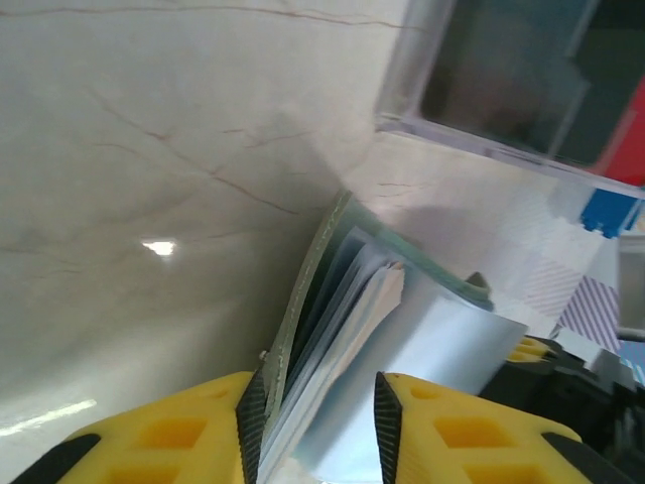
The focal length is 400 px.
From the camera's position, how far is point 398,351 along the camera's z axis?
0.141 meters

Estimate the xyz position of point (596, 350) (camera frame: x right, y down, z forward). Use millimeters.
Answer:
(426, 163, 597)

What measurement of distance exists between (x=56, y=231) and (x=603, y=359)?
225 mm

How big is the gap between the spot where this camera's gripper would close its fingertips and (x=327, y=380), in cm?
3.7

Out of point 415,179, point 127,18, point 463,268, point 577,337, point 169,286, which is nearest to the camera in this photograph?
point 127,18

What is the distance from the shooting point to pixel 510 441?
0.060 meters

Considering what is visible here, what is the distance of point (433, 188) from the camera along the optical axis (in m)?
0.162

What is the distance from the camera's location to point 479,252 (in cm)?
23.0

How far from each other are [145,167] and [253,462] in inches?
2.55

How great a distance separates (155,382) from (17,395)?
0.032 m

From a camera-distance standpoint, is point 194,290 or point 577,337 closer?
point 194,290

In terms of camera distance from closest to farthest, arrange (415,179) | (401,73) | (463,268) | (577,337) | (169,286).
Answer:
(169,286) < (401,73) < (415,179) < (463,268) < (577,337)

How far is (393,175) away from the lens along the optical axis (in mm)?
140

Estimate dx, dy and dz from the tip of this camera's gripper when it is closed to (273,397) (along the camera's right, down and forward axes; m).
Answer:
(-0.014, 0.013, 0.031)

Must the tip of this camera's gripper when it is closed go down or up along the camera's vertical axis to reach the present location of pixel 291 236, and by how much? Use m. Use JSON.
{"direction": "up", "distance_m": 0.037}

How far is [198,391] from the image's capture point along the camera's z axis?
7.7 centimetres

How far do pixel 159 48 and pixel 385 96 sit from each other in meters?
0.068

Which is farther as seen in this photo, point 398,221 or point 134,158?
point 398,221

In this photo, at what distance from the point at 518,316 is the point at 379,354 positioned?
29.2 centimetres

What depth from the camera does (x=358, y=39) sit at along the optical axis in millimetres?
103

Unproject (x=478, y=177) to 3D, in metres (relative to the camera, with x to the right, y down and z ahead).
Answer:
(0.076, -0.031, 0.185)

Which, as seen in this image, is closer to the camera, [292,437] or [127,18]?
[127,18]

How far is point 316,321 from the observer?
0.427ft

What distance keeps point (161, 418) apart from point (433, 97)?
10.7cm

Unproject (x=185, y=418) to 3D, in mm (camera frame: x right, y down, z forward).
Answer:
(-23, 31, 68)

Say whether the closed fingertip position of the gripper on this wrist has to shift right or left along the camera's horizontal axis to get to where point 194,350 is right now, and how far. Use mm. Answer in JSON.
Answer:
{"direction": "left", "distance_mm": 36}

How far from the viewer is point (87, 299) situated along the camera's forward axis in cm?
8.5
